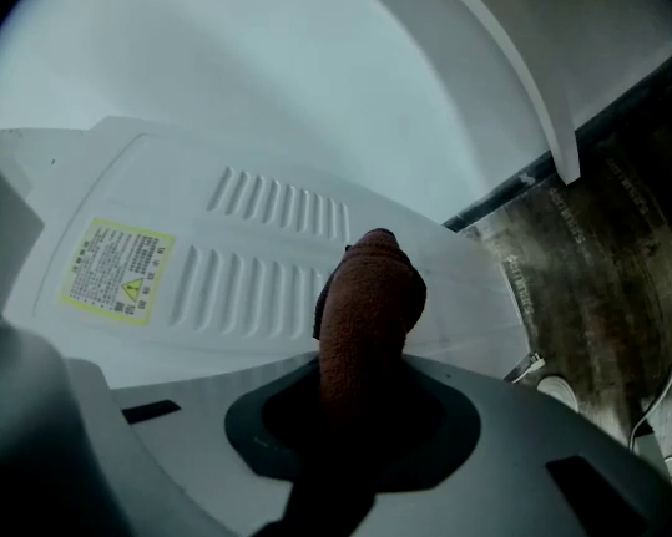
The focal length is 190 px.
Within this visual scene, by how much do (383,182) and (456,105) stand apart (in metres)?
0.226

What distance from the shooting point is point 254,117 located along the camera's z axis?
0.272m

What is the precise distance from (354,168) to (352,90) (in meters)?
0.165

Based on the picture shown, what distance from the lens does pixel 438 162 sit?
1.128 ft

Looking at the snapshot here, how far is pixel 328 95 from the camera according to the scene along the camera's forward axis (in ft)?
0.787

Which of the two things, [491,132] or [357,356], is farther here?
[491,132]

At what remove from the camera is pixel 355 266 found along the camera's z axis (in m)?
0.091

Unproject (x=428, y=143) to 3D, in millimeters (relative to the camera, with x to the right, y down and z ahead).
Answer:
(182, -251, 307)

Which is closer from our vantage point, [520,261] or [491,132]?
[491,132]

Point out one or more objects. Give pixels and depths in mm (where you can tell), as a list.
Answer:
- brown cloth (368, 305): 78 mm
- dispenser (200, 237)
- yellow warning label (112, 267)

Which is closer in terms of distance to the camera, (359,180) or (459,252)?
(459,252)

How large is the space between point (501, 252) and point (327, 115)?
1.910ft

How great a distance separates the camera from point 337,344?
76 millimetres

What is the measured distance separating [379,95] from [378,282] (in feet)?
1.083

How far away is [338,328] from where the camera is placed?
79mm

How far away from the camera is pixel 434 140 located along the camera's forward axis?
29.7 cm

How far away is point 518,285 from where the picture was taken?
0.387 metres

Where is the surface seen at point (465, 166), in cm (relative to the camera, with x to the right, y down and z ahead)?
(29.5, -23.5, 34.0)
